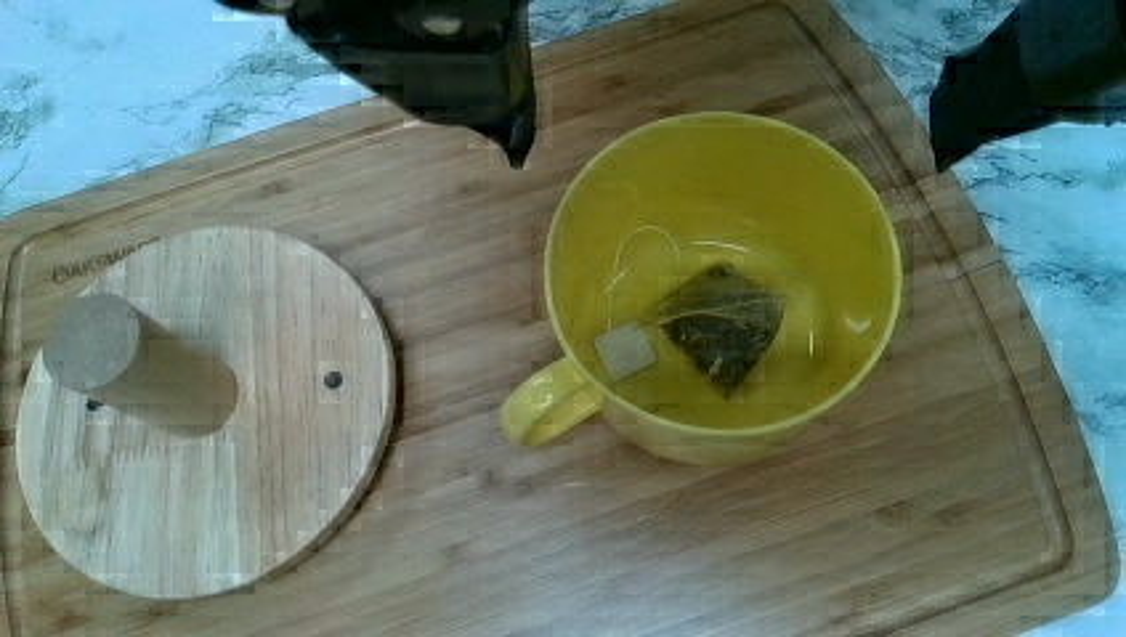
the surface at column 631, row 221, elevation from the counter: 5 centimetres
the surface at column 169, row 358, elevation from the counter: 9 centimetres
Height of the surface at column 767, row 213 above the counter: 5 centimetres
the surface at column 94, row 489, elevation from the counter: 4 centimetres
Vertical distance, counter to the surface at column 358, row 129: 2 centimetres
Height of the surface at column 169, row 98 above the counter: 0 centimetres
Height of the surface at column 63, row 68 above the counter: 0 centimetres
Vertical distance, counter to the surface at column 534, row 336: 2 centimetres
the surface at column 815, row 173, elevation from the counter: 9 centimetres
